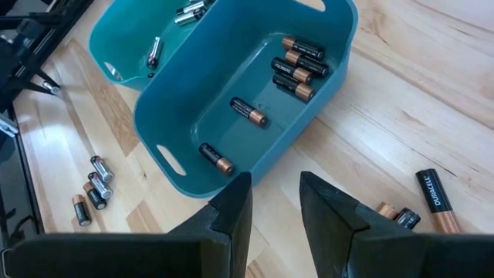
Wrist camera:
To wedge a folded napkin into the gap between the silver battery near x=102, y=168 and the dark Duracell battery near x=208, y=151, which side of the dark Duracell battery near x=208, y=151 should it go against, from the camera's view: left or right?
left
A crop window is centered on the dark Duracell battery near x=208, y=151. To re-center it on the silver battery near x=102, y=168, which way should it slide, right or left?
left
